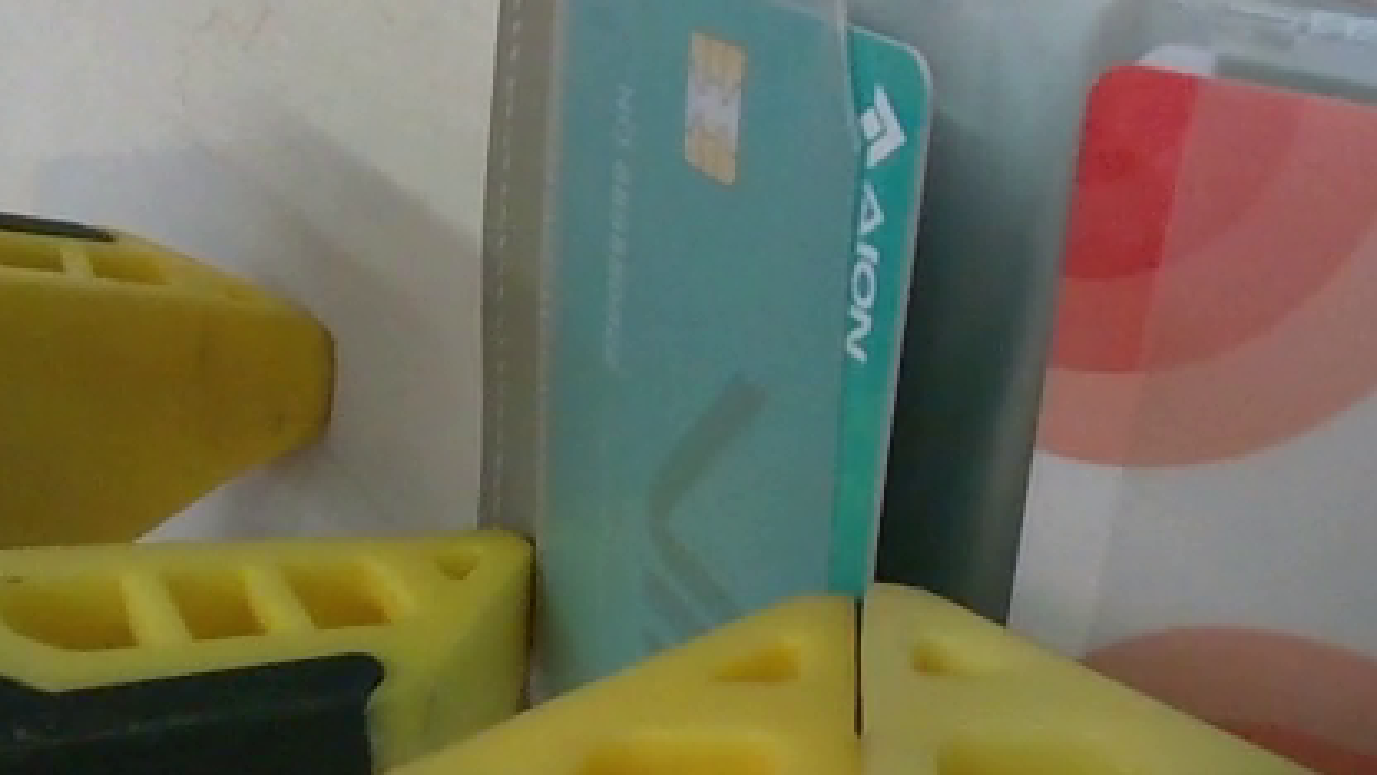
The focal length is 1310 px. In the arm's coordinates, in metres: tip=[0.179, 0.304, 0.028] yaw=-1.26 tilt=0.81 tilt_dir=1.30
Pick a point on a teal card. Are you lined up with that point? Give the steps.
Teal card: at (700, 365)
Spot straight below the gripper: (999, 599)
Gap right in the picture ≈ -0.025 m
Gap up in the picture ≈ 0.018 m
Picture right, in the arm's axes = (cos(yaw), sin(yaw)) = (cos(-1.26), sin(-1.26)) = (0.306, -0.952)
Picture up, in the arm's axes = (-sin(yaw), cos(yaw)) = (0.952, 0.306)
Move = gap right · picture right + gap up · picture up = -0.025 · (0.306, -0.952) + 0.018 · (0.952, 0.306) = (0.009, 0.029) m
Target = tip + move = (0.179, 0.304) + (0.009, 0.029) = (0.188, 0.333) m
Length of the move = √(0.009² + 0.029²) = 0.030 m
Lined up (within 0.02 m)? 0.030 ≥ 0.02, so no
